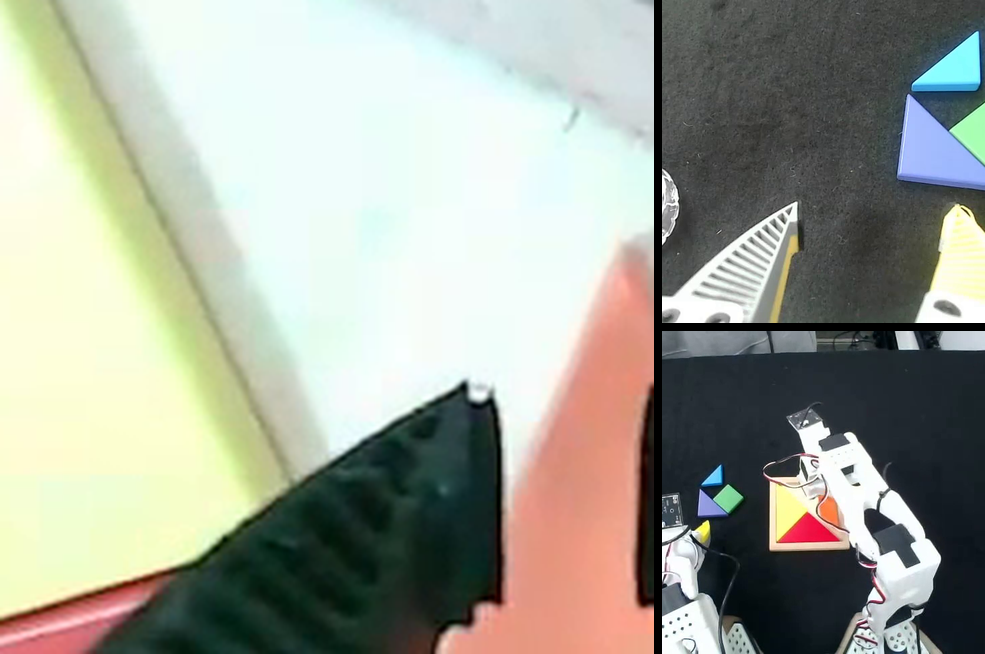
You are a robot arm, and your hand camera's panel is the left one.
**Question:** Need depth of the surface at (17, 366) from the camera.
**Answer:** 14.1 centimetres

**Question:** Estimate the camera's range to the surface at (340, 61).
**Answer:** 12.6 centimetres

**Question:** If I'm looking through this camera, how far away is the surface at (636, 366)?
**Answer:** 13.2 centimetres

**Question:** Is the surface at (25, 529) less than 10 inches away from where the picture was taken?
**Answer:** yes

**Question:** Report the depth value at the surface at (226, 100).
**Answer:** 13.0 centimetres

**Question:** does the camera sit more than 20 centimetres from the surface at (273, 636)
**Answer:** no

